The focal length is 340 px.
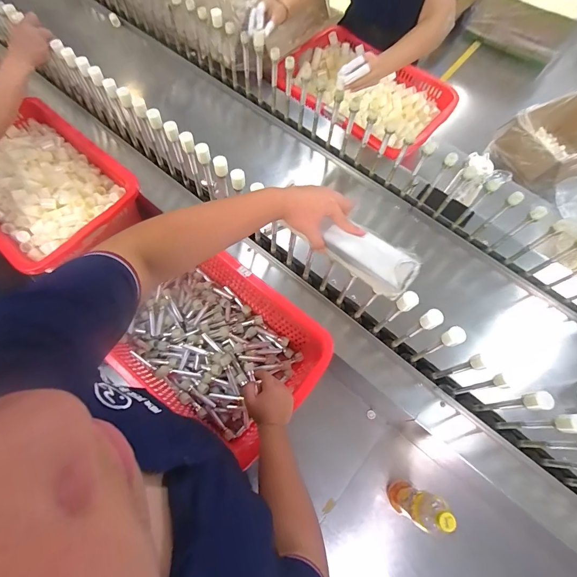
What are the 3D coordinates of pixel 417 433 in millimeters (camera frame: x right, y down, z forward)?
(295, 334, 802)

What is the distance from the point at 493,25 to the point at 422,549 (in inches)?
103.96

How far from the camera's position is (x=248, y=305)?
2.898 feet

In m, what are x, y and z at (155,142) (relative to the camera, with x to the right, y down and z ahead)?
(-0.318, -0.348, 0.794)

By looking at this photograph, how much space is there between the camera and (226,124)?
3.398 ft

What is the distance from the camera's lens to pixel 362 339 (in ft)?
2.668

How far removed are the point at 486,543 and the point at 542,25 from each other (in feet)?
8.372

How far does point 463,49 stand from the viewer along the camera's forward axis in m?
2.138

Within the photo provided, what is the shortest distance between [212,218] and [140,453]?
315 mm

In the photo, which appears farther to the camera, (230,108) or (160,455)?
(230,108)

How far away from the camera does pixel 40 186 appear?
84.4cm

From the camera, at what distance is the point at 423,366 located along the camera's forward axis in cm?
76.8

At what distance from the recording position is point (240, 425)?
0.815 m

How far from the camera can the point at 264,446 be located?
597 millimetres

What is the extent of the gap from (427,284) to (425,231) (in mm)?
158

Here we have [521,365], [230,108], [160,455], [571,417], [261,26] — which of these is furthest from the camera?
[230,108]

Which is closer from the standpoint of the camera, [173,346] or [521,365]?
[173,346]

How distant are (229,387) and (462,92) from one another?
2.564 meters

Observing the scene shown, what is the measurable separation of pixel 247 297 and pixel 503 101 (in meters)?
2.397

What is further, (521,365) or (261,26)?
(521,365)

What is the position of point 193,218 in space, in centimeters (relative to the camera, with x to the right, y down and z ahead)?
(-13.6, -10.0, 47.7)

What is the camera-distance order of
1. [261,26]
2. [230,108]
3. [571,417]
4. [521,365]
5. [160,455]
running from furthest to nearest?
[230,108] → [521,365] → [261,26] → [571,417] → [160,455]

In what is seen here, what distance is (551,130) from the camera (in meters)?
1.832
